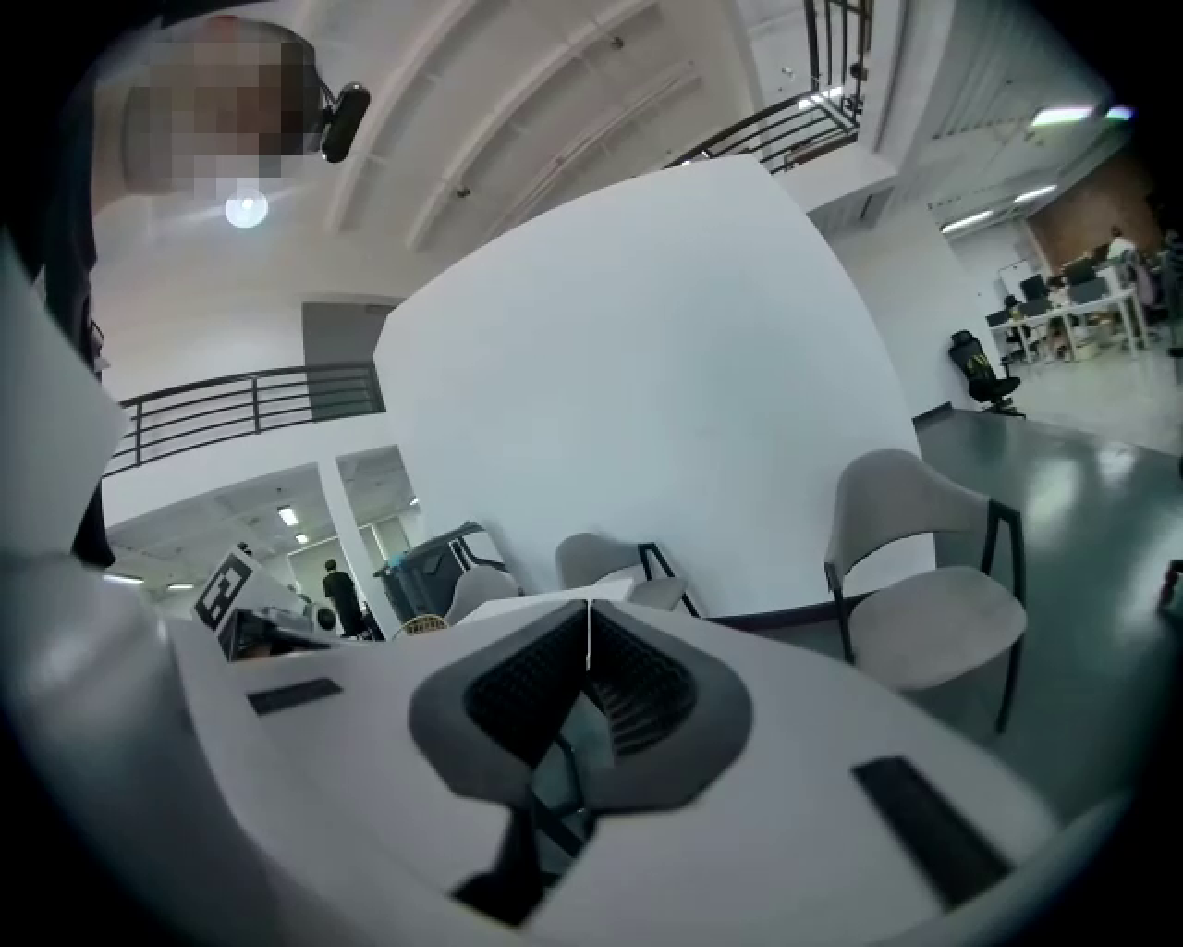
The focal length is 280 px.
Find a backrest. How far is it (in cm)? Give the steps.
Position in the image: (585, 557)
Opposite edges: (556, 568), (630, 543)
Size in pixels = √((630 − 556)² + (568 − 543)²) = 78 px
Physical size ≈ 40.4 cm
Depth = focal length × physical size / size in pixels = 280 × 40.4 / 78 = 145.0 cm
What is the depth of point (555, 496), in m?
1.70
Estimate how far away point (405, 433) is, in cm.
280.9
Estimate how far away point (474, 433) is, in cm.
203.8
